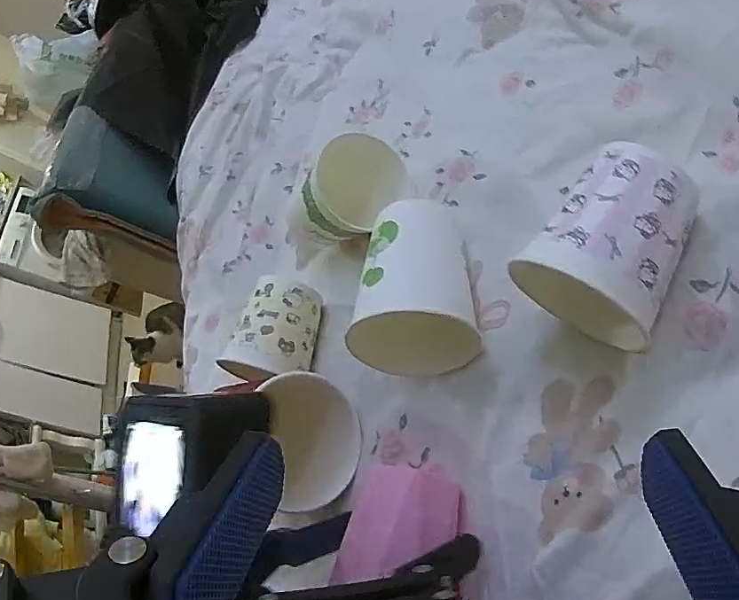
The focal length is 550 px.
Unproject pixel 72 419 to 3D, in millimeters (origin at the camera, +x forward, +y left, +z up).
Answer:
(2336, 1466, -569)

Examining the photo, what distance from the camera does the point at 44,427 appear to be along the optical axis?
2.215m

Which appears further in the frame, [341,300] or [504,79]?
[341,300]

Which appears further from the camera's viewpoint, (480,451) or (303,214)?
(303,214)

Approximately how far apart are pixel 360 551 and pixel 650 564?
0.447 feet

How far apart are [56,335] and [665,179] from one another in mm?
2902

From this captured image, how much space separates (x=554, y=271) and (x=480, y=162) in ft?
0.547

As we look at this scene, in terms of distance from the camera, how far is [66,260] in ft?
3.262

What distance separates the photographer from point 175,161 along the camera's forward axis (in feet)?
2.499

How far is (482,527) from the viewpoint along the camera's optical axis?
0.844 ft

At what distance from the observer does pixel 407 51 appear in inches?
18.00

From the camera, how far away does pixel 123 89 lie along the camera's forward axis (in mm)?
769

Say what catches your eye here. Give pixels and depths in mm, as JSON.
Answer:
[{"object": "pink cup", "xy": [399, 523], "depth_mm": 246}]

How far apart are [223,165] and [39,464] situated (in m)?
1.232

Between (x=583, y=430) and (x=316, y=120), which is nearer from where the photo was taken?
(x=583, y=430)

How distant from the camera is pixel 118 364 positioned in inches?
105.50

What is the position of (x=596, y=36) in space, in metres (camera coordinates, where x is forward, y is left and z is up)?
(0.294, -0.138, 0.168)

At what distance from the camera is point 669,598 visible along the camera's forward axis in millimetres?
163
